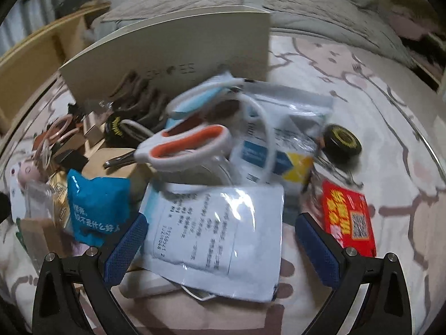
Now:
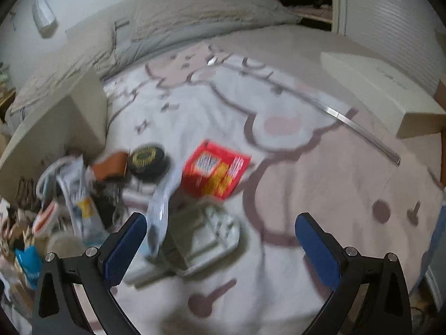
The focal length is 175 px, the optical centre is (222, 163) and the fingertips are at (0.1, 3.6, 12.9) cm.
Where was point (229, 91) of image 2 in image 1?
[384, 113]
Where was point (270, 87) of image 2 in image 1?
[412, 129]
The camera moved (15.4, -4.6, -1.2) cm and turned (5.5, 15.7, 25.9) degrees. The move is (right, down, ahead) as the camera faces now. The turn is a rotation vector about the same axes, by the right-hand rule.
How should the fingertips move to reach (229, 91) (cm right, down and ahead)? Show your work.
In image 1: (384, 113)
Lens distortion: too large to triangulate
Depth ≈ 28.8 cm
Right of the camera ≈ 1.3 cm
Down from the camera ≈ -12.5 cm
From the fingertips = (right, down, depth) - fingertips = (1.3, -12.5, 28.8) - (0.1, 3.6, 12.9) = (1.2, -16.1, 15.9) cm
If I closed now, would that point be between the fingertips? no
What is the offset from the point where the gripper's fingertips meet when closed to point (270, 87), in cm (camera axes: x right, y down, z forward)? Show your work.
In image 1: (412, 129)
Lens distortion: too large to triangulate
Depth ≈ 27.7 cm
Right of the camera ≈ 8.4 cm
Down from the camera ≈ -13.2 cm
From the fingertips = (right, down, depth) - fingertips = (8.4, -13.2, 27.7) - (0.1, 3.6, 12.9) = (8.3, -16.8, 14.8) cm
If I closed now, would that point be between the fingertips? no
